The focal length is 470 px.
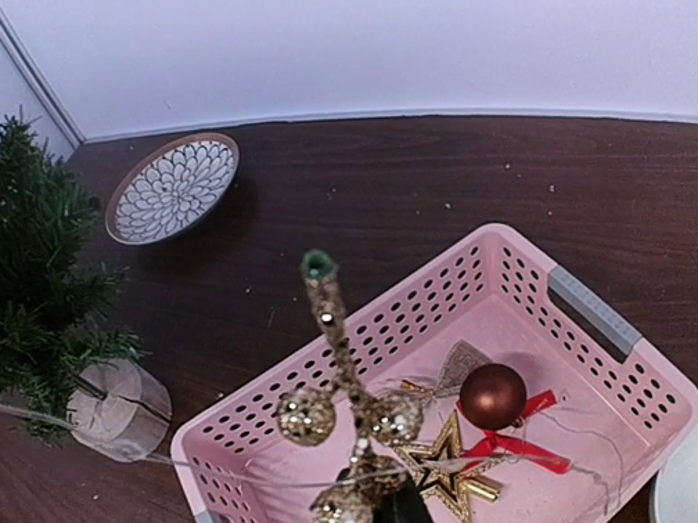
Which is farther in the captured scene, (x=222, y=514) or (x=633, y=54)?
(x=633, y=54)

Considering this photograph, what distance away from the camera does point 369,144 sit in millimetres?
578

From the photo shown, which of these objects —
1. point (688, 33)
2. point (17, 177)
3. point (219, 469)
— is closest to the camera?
point (17, 177)

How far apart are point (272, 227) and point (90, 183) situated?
44.0 centimetres

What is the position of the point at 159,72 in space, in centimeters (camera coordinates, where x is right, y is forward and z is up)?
(-31.6, 69.2, 30.9)

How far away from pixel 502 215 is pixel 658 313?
18.3cm

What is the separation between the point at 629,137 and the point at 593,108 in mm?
74

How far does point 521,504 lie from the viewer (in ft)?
0.94

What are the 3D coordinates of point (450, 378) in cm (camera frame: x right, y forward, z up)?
(8.0, 35.9, -9.3)

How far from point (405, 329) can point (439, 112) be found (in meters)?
0.34

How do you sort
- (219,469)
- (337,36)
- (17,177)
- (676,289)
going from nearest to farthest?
(17,177) → (219,469) → (676,289) → (337,36)

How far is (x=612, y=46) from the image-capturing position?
451 mm

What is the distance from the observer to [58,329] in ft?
0.79

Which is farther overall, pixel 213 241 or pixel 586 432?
pixel 213 241

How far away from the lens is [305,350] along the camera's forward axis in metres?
0.32

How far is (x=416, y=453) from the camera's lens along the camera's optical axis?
330mm

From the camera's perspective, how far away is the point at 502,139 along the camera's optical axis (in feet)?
1.71

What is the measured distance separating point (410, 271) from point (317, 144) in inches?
9.97

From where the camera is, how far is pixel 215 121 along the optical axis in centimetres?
74.7

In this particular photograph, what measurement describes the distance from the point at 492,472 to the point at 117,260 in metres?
0.51

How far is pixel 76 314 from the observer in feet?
0.83

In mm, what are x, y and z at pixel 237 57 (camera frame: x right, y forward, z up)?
(-165, 630, 297)

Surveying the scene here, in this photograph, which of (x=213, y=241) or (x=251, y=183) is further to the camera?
(x=251, y=183)
